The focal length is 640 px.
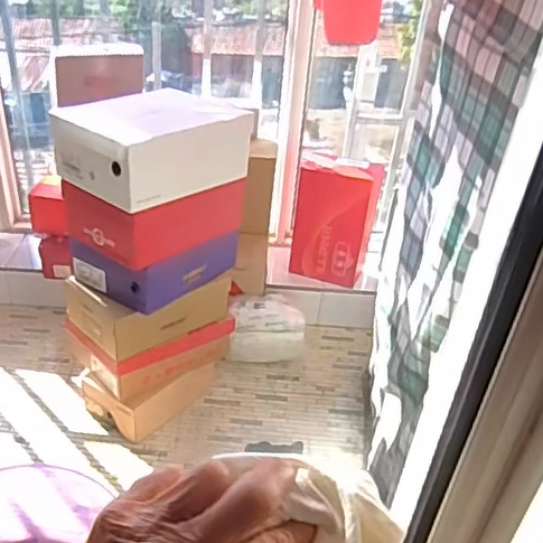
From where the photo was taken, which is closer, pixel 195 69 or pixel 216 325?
pixel 216 325

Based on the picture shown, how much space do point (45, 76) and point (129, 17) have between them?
31.6 centimetres

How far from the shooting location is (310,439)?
59.78 inches

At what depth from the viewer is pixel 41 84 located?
6.528 feet

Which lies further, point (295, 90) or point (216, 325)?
point (295, 90)

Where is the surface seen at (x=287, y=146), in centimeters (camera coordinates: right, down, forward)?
(3.3, -35.2, 196.1)

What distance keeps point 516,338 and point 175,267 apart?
3.578 ft

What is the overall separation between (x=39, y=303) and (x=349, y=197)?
3.181 ft

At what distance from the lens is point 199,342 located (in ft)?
4.893

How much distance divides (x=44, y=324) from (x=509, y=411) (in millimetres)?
1713

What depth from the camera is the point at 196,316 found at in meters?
1.453

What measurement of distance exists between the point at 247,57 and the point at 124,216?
0.988 meters

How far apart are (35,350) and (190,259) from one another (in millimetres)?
643

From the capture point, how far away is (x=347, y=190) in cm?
180.5

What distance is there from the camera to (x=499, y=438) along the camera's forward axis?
282 mm

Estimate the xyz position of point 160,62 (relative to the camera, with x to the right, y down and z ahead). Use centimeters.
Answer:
(-34.5, -62.0, 201.2)

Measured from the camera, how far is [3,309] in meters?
1.890

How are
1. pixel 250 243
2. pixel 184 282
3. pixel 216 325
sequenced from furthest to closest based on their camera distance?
pixel 250 243, pixel 216 325, pixel 184 282

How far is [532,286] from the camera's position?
0.822 feet

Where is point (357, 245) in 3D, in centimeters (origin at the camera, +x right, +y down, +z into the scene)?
(22.4, -6.0, 184.2)

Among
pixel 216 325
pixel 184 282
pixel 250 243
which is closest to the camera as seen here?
pixel 184 282

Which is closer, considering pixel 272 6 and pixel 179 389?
pixel 179 389

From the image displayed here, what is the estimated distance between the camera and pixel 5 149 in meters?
1.950
